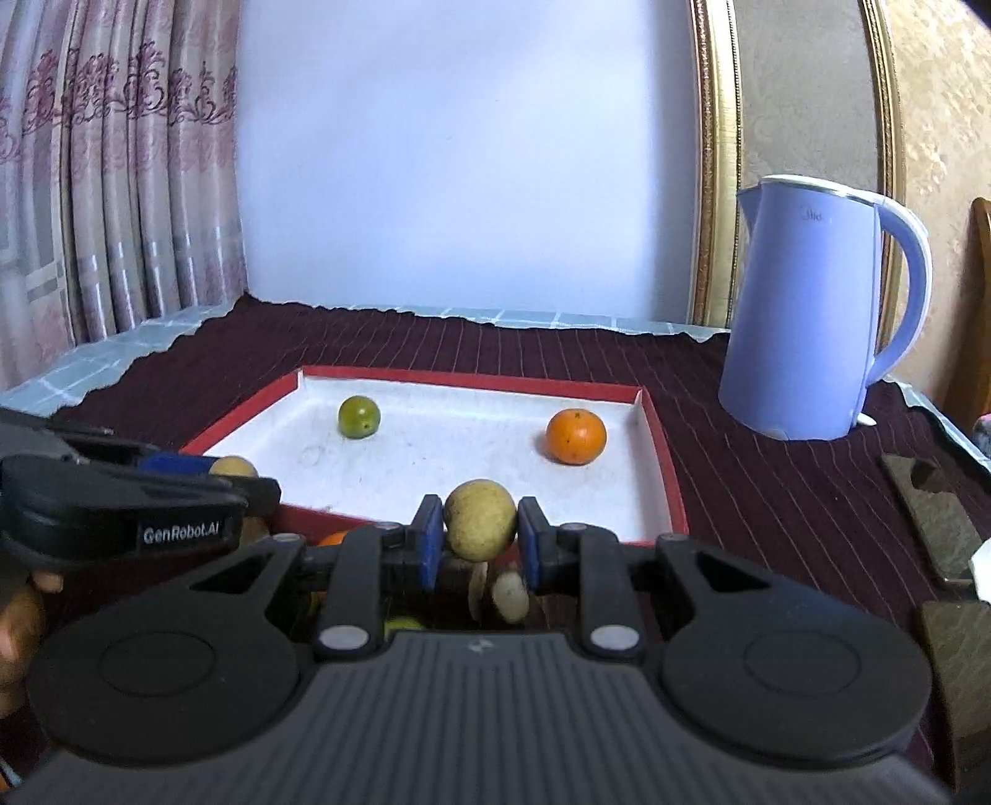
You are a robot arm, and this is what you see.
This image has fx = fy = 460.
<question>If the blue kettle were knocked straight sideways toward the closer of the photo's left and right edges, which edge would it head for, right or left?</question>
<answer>right</answer>
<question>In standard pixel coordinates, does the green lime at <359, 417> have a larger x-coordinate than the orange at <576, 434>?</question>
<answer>no</answer>
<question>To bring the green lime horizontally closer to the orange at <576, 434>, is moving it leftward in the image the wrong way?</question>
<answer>yes</answer>
